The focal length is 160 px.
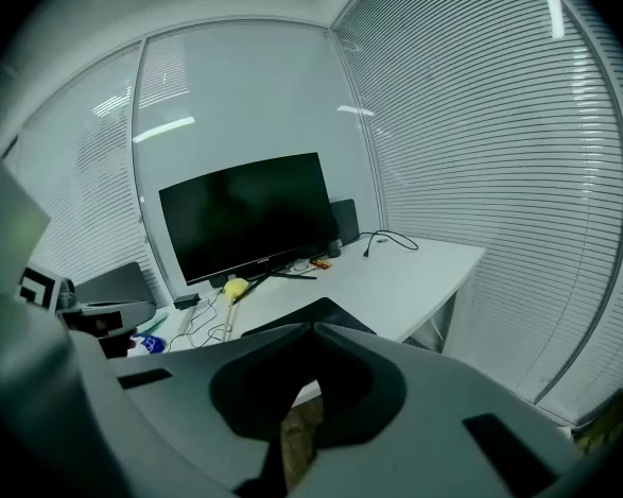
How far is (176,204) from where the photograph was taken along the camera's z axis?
1.470 ft

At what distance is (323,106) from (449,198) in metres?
0.808

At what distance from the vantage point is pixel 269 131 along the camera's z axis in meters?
0.655

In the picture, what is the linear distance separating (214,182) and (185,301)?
0.428 meters

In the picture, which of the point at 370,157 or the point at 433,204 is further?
the point at 370,157

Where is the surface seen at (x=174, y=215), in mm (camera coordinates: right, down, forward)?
(-473, -117, 451)

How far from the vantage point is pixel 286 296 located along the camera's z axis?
0.504m

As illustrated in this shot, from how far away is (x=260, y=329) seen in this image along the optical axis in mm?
368

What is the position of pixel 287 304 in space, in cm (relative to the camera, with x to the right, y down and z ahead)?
(-7.4, 16.6, 46.4)

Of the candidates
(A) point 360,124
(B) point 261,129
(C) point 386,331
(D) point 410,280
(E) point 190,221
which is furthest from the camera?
(A) point 360,124

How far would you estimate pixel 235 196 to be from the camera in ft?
1.664

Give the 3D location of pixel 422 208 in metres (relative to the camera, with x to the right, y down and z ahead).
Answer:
(0.574, -0.209, 0.713)

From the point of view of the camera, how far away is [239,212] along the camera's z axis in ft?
1.704

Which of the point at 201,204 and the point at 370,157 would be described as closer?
the point at 201,204

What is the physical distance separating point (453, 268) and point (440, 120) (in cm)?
62.1

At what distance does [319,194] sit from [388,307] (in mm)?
455

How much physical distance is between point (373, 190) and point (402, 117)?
0.448 m

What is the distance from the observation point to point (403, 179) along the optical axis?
762 mm

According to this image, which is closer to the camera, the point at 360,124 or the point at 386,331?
the point at 386,331

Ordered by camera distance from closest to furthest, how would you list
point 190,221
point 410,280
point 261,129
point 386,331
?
point 386,331 → point 410,280 → point 190,221 → point 261,129

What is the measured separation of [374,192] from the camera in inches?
36.65

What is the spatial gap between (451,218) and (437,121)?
43.9 centimetres

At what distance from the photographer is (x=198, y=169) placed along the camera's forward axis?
1.906 ft
